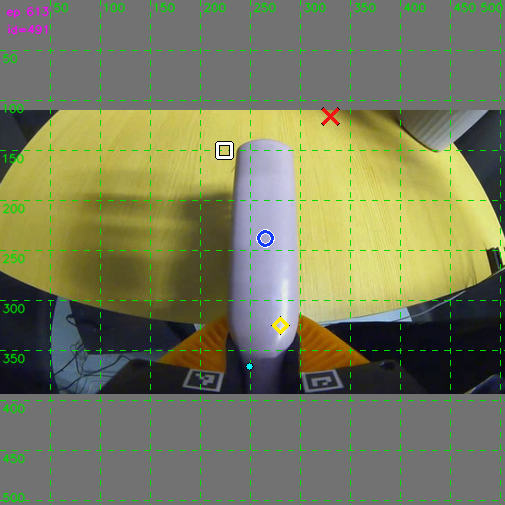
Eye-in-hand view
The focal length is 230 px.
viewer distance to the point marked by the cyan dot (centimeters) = 10.7
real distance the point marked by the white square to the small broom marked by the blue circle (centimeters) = 21.4
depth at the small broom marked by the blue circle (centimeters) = 11.7
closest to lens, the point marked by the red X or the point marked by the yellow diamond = point marked by the yellow diamond
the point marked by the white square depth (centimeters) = 26.9
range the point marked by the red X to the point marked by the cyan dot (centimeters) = 46.4
